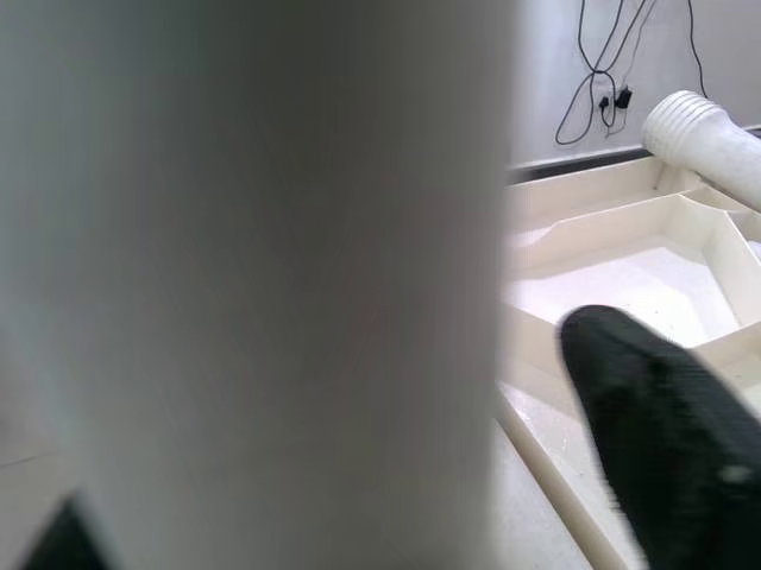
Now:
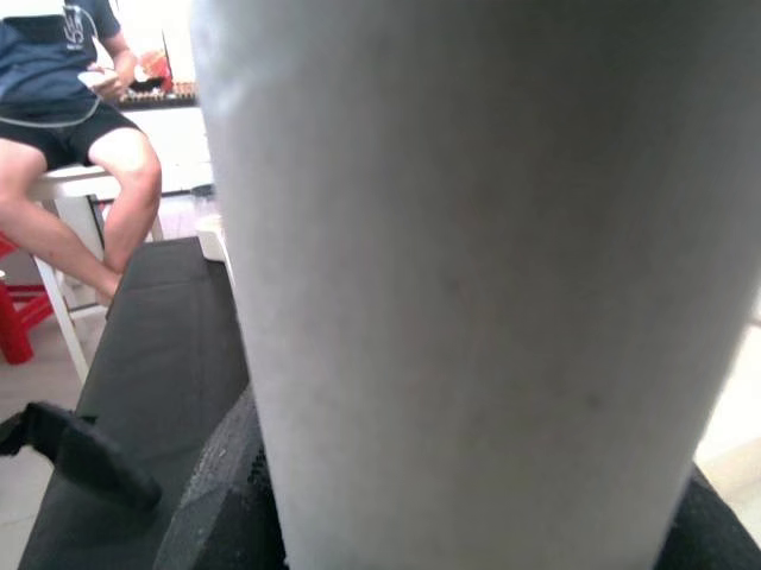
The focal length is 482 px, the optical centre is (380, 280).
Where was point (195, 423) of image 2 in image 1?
out of view
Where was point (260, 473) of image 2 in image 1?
on the gripper
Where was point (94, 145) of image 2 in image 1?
out of view
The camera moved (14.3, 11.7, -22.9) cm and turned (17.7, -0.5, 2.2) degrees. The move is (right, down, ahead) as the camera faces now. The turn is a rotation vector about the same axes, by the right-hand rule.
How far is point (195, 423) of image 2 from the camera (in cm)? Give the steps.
In image 1: out of view, so can't triangulate
Estimated depth ≈ 32.8 cm
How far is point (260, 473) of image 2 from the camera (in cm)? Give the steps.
In image 1: it moves with the camera, so can't triangulate
Estimated depth ≈ 6.5 cm
